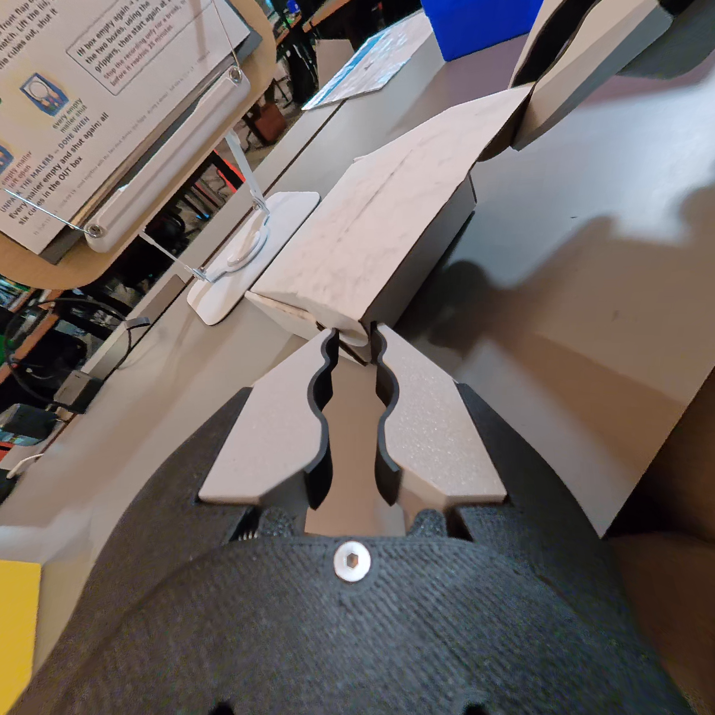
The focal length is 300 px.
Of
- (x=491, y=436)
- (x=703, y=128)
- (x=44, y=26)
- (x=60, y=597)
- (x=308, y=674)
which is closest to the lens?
(x=308, y=674)

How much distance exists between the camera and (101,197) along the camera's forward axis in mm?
262

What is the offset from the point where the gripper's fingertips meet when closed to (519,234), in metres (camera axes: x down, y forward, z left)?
(-0.066, 0.043, -0.106)

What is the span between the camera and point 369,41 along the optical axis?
0.661 metres

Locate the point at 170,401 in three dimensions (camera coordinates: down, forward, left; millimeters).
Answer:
(50, 340, 211)

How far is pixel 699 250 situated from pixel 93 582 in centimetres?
23.6

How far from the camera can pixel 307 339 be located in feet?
0.856

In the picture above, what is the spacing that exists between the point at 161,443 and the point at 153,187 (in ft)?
0.799

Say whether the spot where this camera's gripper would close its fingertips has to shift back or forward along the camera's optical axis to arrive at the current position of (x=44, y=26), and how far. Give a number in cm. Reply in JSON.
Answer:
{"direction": "forward", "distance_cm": 8.3}

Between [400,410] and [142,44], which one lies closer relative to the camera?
[400,410]

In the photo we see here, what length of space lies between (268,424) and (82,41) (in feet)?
1.232

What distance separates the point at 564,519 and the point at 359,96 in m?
0.664

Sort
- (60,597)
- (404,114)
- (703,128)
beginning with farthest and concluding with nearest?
1. (404,114)
2. (60,597)
3. (703,128)

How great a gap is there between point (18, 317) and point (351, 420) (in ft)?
7.302

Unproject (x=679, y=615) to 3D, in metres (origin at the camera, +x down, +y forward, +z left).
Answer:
(0.121, 0.141, -0.151)

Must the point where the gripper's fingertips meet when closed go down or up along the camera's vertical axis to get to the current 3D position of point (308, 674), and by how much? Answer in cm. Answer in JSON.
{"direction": "down", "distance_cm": 5.6}

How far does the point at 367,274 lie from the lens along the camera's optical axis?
0.438 ft

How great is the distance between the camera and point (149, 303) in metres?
0.576

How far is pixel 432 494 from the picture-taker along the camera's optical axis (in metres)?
0.065

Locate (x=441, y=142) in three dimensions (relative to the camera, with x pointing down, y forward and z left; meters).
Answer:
(-0.114, 0.158, -0.044)

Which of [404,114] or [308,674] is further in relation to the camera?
[404,114]

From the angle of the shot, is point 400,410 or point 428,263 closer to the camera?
point 400,410

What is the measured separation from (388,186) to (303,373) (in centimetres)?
12.3

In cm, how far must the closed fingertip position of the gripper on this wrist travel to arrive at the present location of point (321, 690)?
12.8

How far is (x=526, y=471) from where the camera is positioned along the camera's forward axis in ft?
0.227

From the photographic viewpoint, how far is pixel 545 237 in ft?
0.603

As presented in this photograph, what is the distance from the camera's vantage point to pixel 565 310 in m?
0.156
